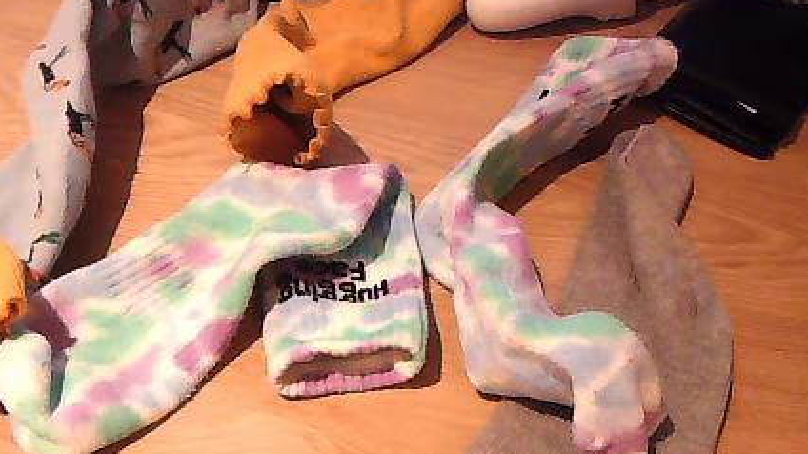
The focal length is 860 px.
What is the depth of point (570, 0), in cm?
49.0
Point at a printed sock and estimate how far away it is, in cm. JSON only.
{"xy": [149, 14], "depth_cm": 44.2}
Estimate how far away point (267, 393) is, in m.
0.355
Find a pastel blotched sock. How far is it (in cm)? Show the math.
Position in the image: (117, 342)
Opposite edges: (10, 411), (392, 166)
Size in the image = sqrt((392 - 10)^2 + (411 - 166)^2) = 454 px
Real size ≈ 19.2 cm
Depth = focal length * real size / size in the image = 860 * 19.2 / 454 = 36.4 cm
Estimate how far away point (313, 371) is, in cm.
34.8
